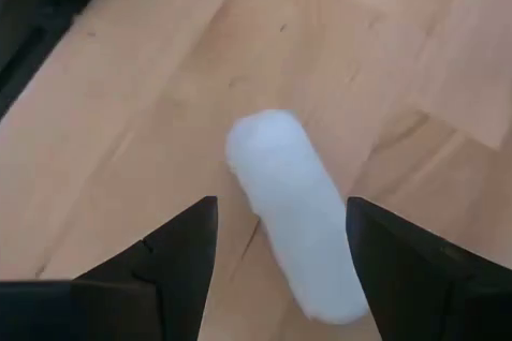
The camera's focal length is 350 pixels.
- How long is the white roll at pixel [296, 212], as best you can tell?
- 9.1 centimeters.
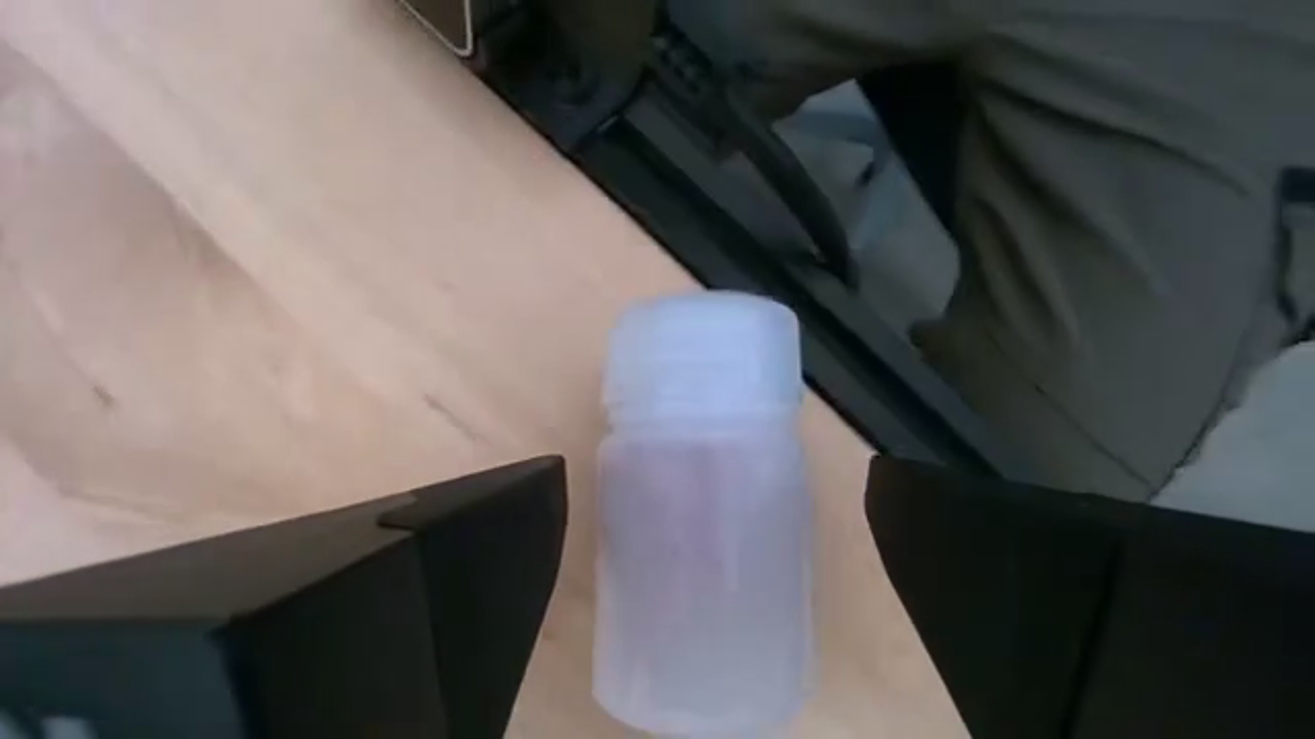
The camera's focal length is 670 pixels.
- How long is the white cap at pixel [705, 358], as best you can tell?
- 2.8 centimeters.
